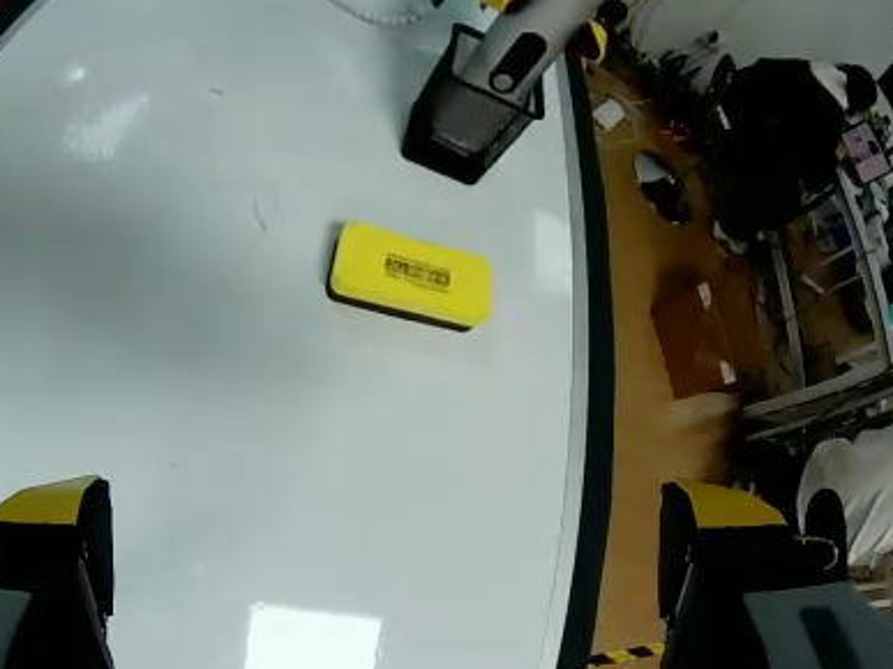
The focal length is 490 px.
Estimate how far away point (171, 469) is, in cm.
24.6
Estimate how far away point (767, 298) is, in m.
1.881
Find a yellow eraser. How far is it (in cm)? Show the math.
Position in the image: (391, 273)
Endpoints: (335, 258), (490, 296)
Size in the image = sqrt((490 - 335)**2 + (296 - 258)**2) = 160 px
Real size ~ 10.9 cm
Distance from the camera = focal length * real size / size in the image = 490 * 10.9 / 160 = 33.4 cm
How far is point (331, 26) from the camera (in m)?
0.433
